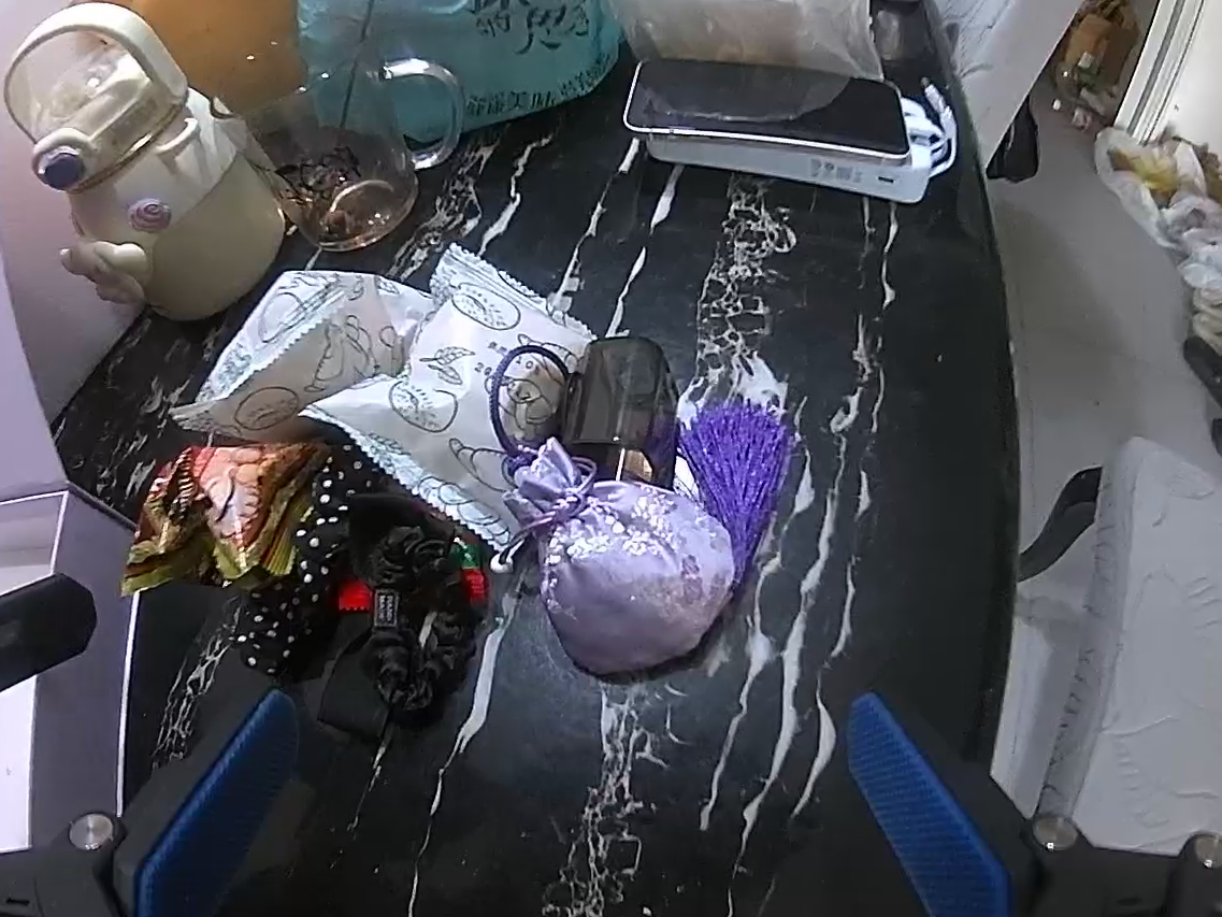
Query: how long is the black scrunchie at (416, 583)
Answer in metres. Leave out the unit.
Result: 0.069
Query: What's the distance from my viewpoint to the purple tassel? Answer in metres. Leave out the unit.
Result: 0.247
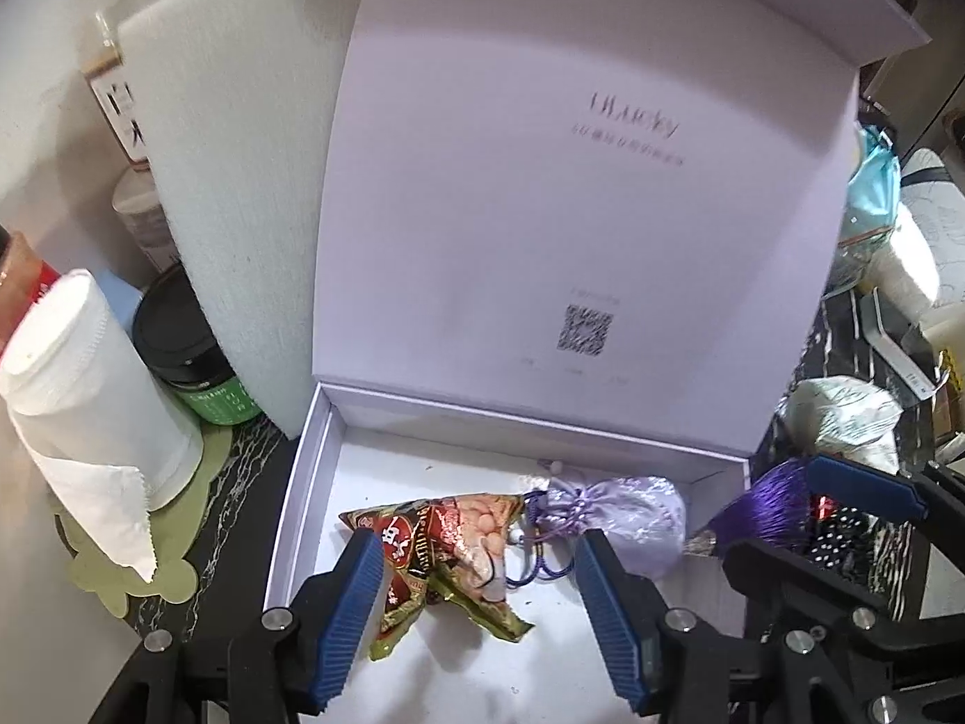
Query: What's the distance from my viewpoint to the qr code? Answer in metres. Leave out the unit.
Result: 0.161
